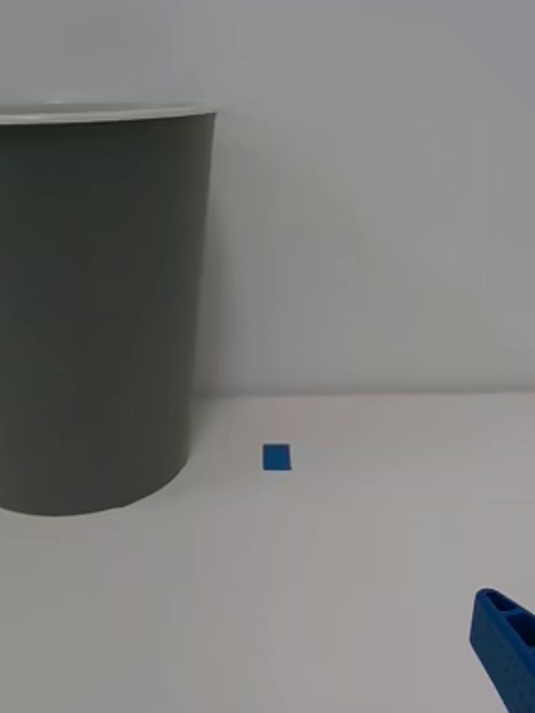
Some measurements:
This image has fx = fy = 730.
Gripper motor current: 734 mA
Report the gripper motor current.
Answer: 734 mA
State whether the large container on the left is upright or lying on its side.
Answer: Upright
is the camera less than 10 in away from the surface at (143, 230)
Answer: no
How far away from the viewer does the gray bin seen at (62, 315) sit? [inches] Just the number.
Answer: 14.9
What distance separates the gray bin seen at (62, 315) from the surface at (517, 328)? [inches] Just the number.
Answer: 14.8
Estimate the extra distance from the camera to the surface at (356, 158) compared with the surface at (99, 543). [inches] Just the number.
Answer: 5.2
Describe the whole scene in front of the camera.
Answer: A dark gray, tapered container with a pale rim stands on a white surface at the left, in front of a plain light wall. A small flat blue square lies on the surface to its right. Part of a blue gripper finger shows in the lower right corner.
